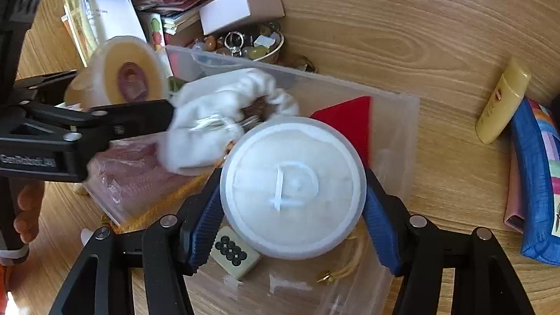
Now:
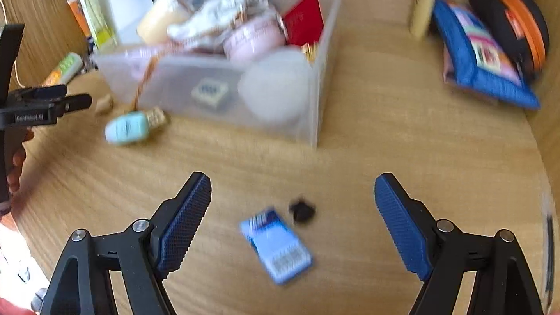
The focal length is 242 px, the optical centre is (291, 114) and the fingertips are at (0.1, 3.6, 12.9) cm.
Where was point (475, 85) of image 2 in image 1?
[538, 258]
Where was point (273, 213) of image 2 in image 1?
out of view
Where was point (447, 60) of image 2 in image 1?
[516, 195]
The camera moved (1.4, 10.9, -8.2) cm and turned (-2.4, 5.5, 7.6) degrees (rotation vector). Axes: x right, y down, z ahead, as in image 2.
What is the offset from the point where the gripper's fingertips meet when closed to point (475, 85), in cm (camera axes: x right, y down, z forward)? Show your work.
In image 1: (538, 258)
Lens distortion: too large to triangulate
Depth by eye ~ 18.5 cm
Right of the camera ~ 18.1 cm
Down from the camera ~ -2.8 cm
From the fingertips = (right, down, depth) - fingertips = (18.1, -2.8, 18.5) - (0.1, 3.6, 12.9) = (18.0, -6.4, 5.6) cm
Between the fingers? no
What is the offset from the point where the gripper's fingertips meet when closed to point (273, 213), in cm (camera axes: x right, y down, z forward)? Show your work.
In image 1: out of view, so can't triangulate
Depth by eye ~ 15.1 cm
Right of the camera ~ -1.2 cm
Down from the camera ~ 6.6 cm
From the fingertips = (right, down, depth) - fingertips = (-1.2, 6.6, 15.1) - (0.1, 3.6, 12.9) = (-1.3, 3.0, 2.2) cm
Between the fingers? no
